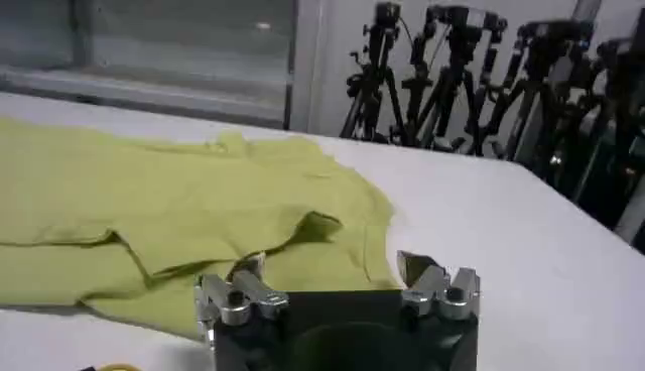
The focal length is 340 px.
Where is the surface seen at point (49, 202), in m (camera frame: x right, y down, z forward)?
(-0.242, 0.009, 0.289)

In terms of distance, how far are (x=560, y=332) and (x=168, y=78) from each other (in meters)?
1.378

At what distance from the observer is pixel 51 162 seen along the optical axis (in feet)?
1.185

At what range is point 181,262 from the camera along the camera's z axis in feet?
0.761

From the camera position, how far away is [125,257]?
0.232 meters

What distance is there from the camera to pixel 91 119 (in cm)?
51.5

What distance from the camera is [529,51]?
108.3 centimetres

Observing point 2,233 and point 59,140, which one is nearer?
point 2,233

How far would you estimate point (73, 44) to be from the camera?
4.264ft

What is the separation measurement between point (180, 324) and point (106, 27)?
5.107 ft

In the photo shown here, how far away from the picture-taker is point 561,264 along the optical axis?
0.970ft

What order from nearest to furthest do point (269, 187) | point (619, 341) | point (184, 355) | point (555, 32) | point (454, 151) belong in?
point (184, 355), point (619, 341), point (269, 187), point (555, 32), point (454, 151)

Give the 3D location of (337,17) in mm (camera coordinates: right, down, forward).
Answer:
(44, -728, 1390)

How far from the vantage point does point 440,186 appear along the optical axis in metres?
0.435

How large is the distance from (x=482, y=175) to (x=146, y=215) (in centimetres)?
43.5

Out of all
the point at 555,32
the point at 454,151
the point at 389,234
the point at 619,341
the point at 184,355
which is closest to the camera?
the point at 184,355

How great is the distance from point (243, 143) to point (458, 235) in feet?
1.018

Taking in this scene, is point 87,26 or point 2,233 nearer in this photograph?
point 2,233

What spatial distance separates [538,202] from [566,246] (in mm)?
110

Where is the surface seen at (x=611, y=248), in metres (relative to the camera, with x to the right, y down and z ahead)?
(0.288, 0.057, 0.334)

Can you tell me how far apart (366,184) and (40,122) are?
1.551 feet

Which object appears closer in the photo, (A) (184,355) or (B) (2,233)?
(A) (184,355)

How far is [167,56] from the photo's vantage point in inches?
52.87
